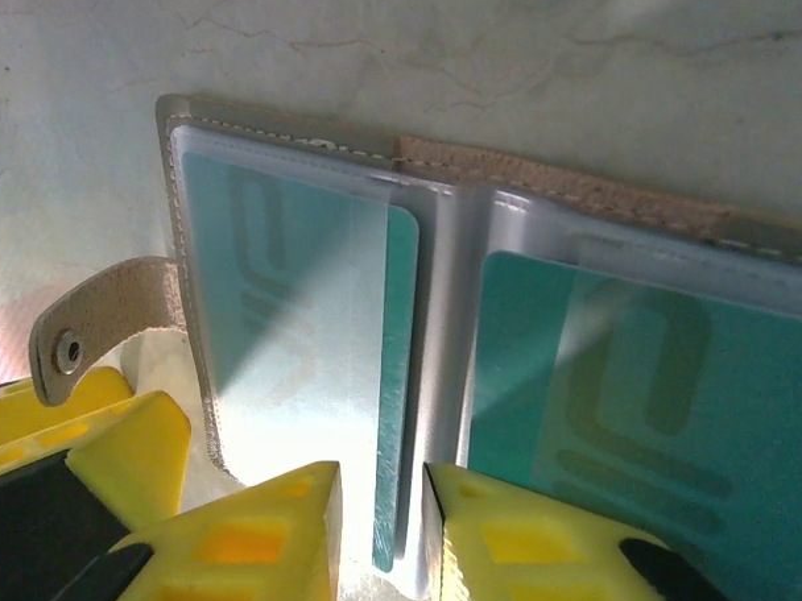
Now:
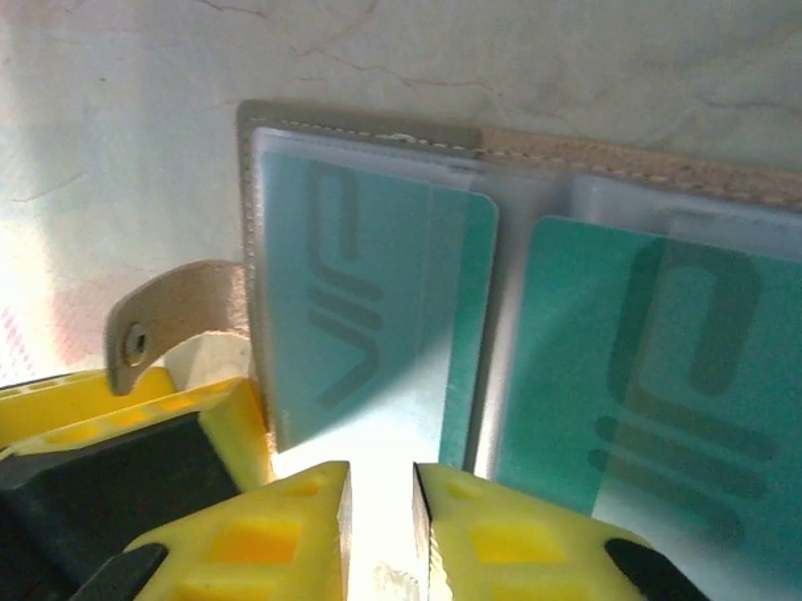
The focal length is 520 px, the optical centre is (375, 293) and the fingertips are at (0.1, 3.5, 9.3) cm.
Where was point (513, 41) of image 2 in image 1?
out of view
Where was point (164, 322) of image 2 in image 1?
[99, 324]
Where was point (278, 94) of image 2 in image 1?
[176, 71]
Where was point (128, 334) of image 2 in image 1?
[58, 342]
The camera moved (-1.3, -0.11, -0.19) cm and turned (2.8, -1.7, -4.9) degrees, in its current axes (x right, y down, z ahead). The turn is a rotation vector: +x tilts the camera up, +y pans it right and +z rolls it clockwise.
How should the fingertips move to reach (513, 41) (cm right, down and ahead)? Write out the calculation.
Same point in image 1: out of view, so can't triangulate
Depth by eye: about 7.6 cm
Right of the camera = (x - centre x) * depth / focal length = (513 - 375) * 7.6 / 520 = 2.0 cm
Down from the camera = (y - centre y) * depth / focal length = (41 - 293) * 7.6 / 520 = -3.7 cm
From the fingertips = (right, down, depth) - fingertips = (2.0, -3.7, 7.6) - (0.1, 3.5, 9.3) = (1.9, -7.2, -1.7) cm
If I closed now, would that point be between the fingertips? no
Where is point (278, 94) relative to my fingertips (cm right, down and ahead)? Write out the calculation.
Same point in image 1: (176, 71)
Lens distortion: small
With the camera's turn undone = (176, 71) rotated by (-2.8, 1.7, 4.9) degrees = (215, 88)
Disparity in x = 215 - 278 = -63 px
Pixels from centre = 215 - 375 = -160 px
Depth = (focal length * move right - pixels from centre * move ahead) / disparity = (520 * (-1.3) - (-160) * (-0.19)) / (-63) = (-676 - 30.4) / (-63) = -706.4 / (-63) = 11.2 cm
Right of the camera = (x - centre x) * depth / focal length = (278 - 375) * 11.2 / 520 = -2.1 cm
Down from the camera = (y - centre y) * depth / focal length = (94 - 293) * 11.2 / 520 = -4.3 cm
From the fingertips = (right, down, depth) - fingertips = (-2.1, -4.3, 11.2) - (0.1, 3.5, 9.3) = (-2.2, -7.8, 1.9) cm
If I closed now, would that point be between the fingertips? no
